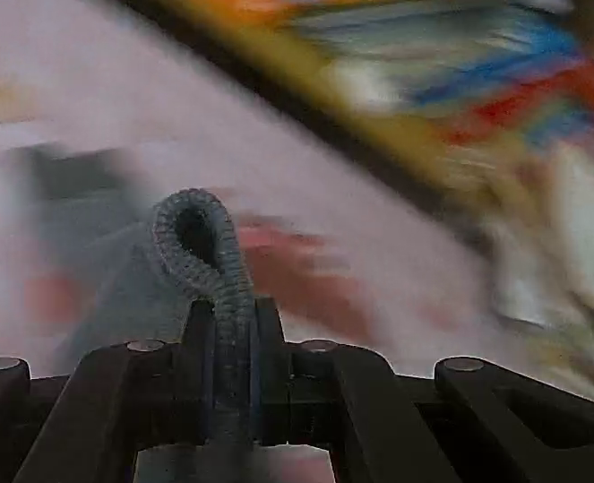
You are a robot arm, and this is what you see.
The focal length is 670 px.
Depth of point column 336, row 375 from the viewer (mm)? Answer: 99 mm
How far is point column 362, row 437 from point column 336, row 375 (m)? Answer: 0.021 m
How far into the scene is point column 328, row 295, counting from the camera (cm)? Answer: 46.8 cm
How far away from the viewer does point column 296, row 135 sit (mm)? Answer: 564 mm
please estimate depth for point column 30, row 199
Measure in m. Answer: 0.318 m
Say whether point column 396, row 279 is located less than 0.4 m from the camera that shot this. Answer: no
